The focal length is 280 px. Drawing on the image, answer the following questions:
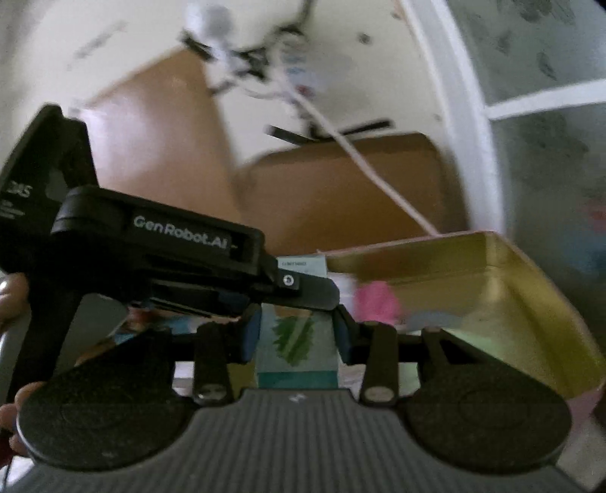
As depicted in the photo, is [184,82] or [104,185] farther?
[104,185]

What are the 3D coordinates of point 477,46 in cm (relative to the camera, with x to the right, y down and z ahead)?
(28.5, -31.0, 28.9)

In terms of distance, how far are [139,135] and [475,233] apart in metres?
0.639

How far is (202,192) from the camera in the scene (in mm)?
517

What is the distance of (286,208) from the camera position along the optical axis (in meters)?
0.485

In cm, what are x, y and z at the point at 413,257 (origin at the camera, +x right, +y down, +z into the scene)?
(16.7, 1.8, 37.5)

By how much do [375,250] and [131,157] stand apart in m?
0.521

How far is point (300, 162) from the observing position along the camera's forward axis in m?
0.463

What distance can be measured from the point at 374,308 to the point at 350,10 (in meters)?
0.540

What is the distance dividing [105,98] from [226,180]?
1.303ft

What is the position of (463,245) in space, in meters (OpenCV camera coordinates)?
(0.233, 0.001, 0.342)

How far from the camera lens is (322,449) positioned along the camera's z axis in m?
0.041

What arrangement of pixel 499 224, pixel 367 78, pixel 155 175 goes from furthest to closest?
pixel 155 175
pixel 367 78
pixel 499 224

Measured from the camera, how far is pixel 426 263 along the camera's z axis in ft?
1.217

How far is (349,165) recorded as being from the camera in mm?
442

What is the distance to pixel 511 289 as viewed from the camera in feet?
0.865

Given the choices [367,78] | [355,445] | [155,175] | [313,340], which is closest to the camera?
[355,445]

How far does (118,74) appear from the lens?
48.2 centimetres

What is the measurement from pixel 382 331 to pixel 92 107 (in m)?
0.763

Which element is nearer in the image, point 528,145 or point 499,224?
point 528,145

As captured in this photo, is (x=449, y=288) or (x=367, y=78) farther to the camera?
(x=367, y=78)

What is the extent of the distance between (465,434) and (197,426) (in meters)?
0.052

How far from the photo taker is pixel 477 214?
0.434 metres
